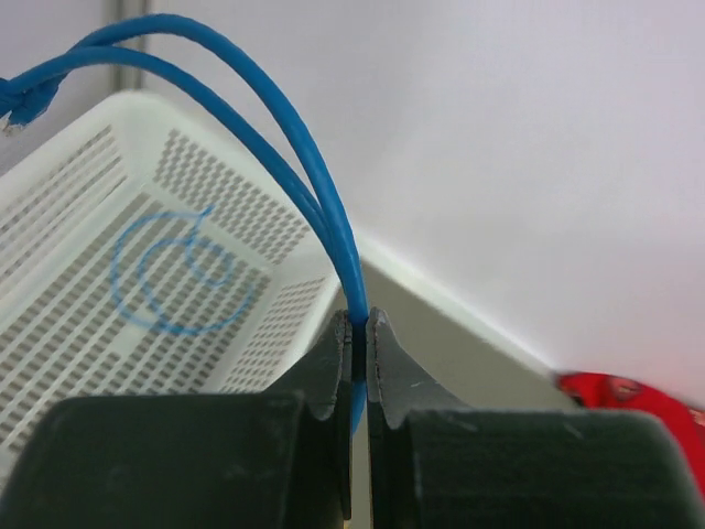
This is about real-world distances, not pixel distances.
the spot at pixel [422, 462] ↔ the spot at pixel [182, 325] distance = 449 millimetres
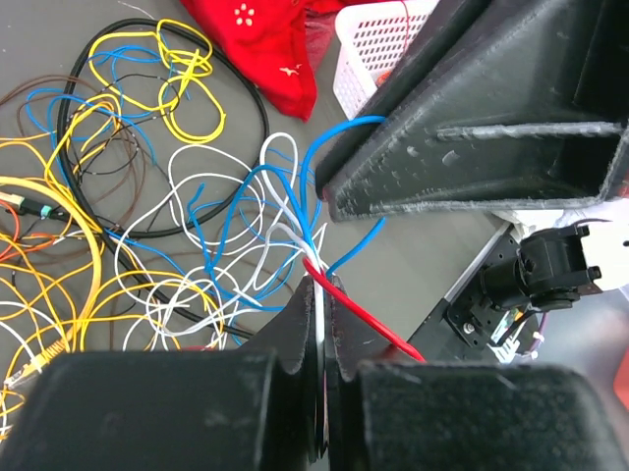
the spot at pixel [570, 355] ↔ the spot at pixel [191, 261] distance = 562 millimetres
